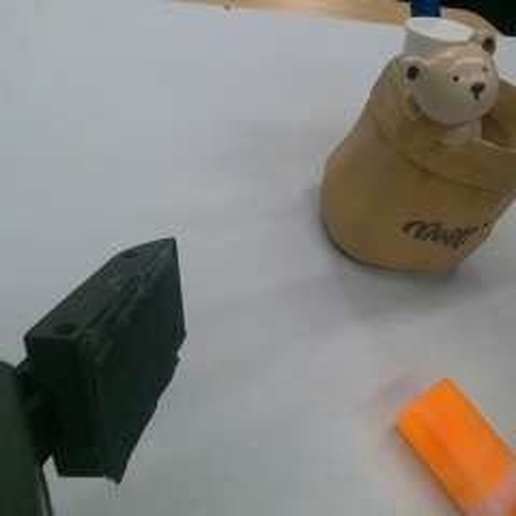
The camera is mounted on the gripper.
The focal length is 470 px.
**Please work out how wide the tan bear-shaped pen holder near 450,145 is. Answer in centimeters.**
Close to 7.2 centimeters.

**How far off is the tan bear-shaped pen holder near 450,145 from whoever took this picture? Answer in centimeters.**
The depth is 16.7 centimeters.

